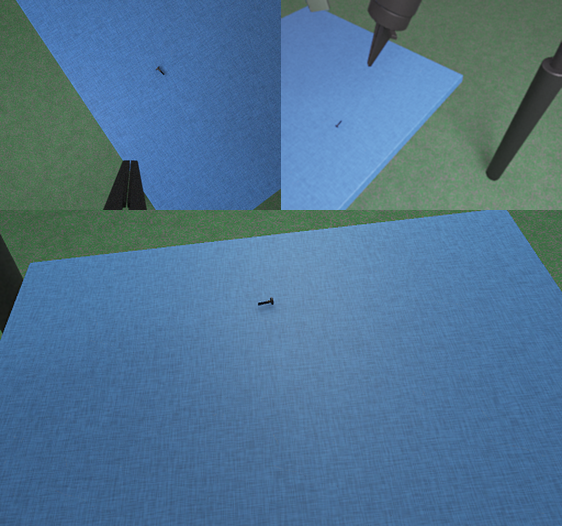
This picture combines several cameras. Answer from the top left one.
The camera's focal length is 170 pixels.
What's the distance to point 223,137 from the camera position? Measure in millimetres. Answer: Point 223,137 is at a depth of 356mm.
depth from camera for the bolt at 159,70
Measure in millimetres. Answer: Measured from the camera, the bolt at 159,70 is 344mm away.
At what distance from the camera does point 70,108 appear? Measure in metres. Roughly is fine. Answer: The estimated depth of point 70,108 from the camera is 1.18m.
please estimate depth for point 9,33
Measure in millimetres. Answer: The range from the camera to point 9,33 is 1165mm.
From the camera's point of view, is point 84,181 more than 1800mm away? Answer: no
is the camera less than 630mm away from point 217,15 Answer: yes
